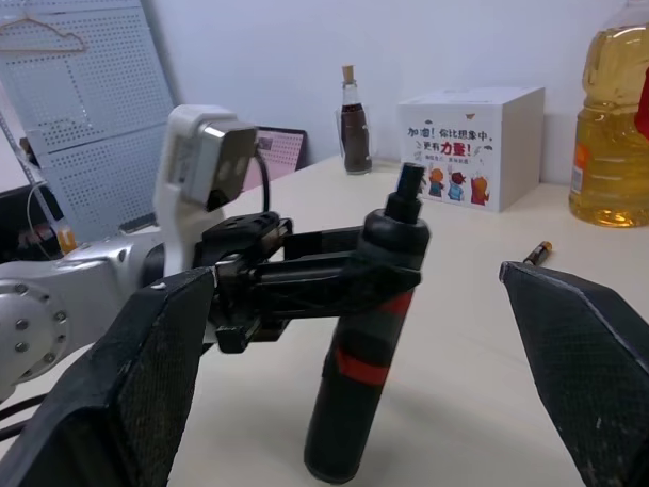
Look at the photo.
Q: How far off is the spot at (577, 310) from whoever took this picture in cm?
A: about 7.6 cm
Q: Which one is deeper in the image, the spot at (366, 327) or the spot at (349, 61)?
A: the spot at (349, 61)
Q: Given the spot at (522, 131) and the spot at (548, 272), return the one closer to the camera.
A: the spot at (548, 272)
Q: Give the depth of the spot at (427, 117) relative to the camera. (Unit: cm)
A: about 60.1 cm
